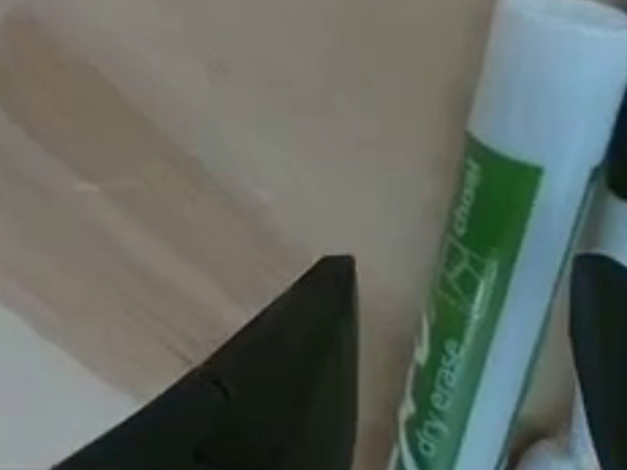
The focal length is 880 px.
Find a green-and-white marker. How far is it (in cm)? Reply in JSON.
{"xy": [560, 44], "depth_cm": 10.4}
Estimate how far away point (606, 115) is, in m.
0.109
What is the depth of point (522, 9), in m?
0.108
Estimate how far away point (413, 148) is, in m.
0.125
